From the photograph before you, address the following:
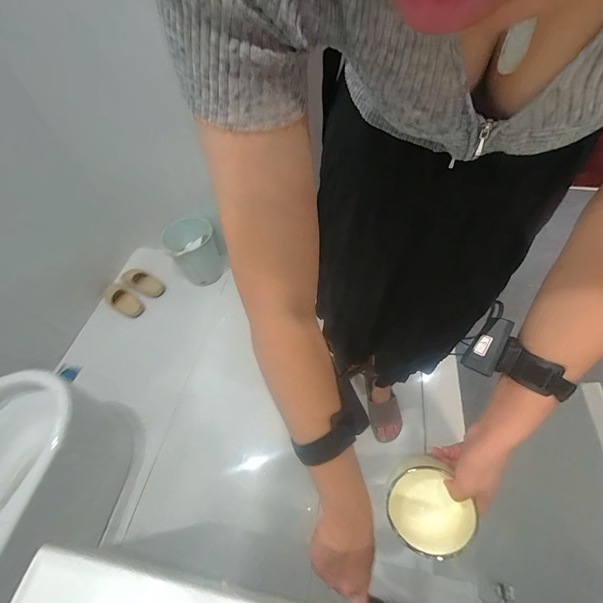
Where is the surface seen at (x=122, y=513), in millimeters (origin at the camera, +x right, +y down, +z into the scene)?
(-583, 689, 939)

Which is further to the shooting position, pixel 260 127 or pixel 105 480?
pixel 105 480

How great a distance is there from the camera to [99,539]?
0.89m

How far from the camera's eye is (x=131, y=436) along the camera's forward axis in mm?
1048

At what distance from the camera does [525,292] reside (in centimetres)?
68.1

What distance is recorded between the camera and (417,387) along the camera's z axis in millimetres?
1081

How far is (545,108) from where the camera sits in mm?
210

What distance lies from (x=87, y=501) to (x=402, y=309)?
1.13m

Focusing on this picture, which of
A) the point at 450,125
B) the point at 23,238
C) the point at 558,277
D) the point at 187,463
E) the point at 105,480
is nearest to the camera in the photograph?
the point at 450,125

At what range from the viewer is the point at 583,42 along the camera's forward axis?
173 mm

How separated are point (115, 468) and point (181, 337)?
528 mm

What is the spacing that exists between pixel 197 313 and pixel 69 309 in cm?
51.2

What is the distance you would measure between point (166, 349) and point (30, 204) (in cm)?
82.1

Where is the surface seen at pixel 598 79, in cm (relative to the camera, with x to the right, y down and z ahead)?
(19.1, -14.3, 18.6)

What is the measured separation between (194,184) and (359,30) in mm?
1463

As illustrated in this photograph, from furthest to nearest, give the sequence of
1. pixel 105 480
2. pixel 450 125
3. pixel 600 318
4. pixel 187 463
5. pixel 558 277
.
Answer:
1. pixel 187 463
2. pixel 105 480
3. pixel 558 277
4. pixel 600 318
5. pixel 450 125

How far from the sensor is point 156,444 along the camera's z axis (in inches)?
42.33

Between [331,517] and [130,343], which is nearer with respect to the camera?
[331,517]

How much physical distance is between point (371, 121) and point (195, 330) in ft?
3.82

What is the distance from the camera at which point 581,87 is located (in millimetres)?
192

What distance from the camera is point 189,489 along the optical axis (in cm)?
104.6

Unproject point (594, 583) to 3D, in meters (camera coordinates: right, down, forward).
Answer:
(0.334, 0.321, 0.329)

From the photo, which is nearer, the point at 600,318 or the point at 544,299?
the point at 600,318
